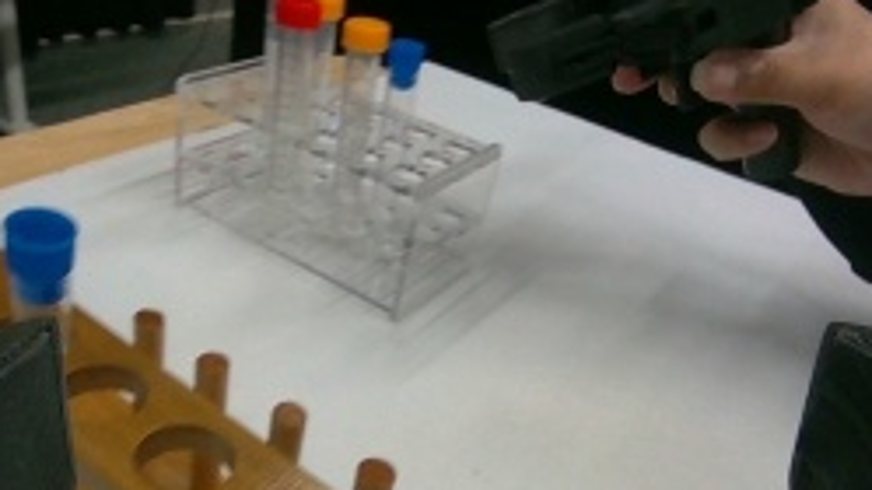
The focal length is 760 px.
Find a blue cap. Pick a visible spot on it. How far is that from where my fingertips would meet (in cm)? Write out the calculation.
Where the fingertips would meet: pixel (425, 373), depth ≈ 11.4 cm
Blue cap: pixel (36, 225), depth ≈ 17.6 cm
Forward = object depth − fingertip depth = 17.6 − 11.4 = 6.2 cm
Right of the fingertips ≈ -8.5 cm
Down from the fingertips ≈ -3.0 cm
Distance = √(forward² + right² + down²) = √(6.2² + (-8.5)² + (-3.0)²) = 10.9 cm
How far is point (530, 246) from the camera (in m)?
0.459
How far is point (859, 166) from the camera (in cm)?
34.5
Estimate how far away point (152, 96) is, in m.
2.176
